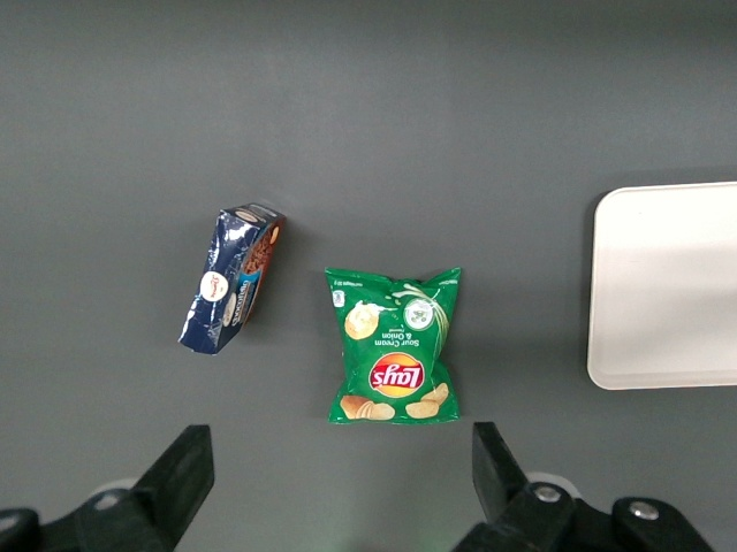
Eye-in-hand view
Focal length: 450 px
Operator: Estimate the distance from the camera to pixel [561, 472]. I need it in centimeters.
Robot: 63.6 cm
Operator: Estimate the distance from the camera to pixel [67, 288]. I need it in centimeters.
Robot: 55.8 cm
Operator: Estimate the distance from the camera to pixel [591, 82]. I need it in centimeters.
Robot: 50.5 cm
Operator: Estimate the distance from the camera to pixel [359, 278]. I need it in centimeters.
Robot: 52.5 cm
Operator: Estimate the distance from the camera to pixel [395, 262]. I need it in centimeters.
Robot: 55.4 cm
